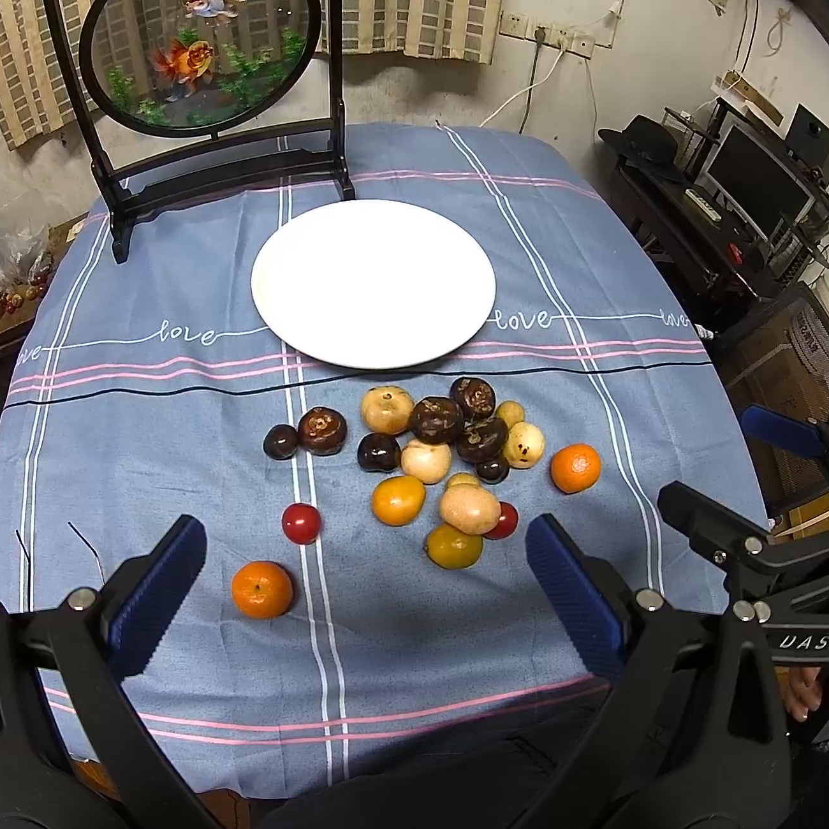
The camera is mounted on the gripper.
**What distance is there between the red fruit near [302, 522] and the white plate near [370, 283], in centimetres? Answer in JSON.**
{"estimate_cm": 26.5}

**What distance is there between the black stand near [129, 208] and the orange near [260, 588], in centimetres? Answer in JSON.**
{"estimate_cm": 55.2}

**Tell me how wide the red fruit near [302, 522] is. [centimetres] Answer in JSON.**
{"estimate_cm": 3.0}

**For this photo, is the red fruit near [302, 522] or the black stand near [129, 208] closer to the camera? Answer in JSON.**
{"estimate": "red fruit"}

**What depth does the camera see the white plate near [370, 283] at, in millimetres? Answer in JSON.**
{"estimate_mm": 419}

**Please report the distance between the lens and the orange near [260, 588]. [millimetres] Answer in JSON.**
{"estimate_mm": 251}

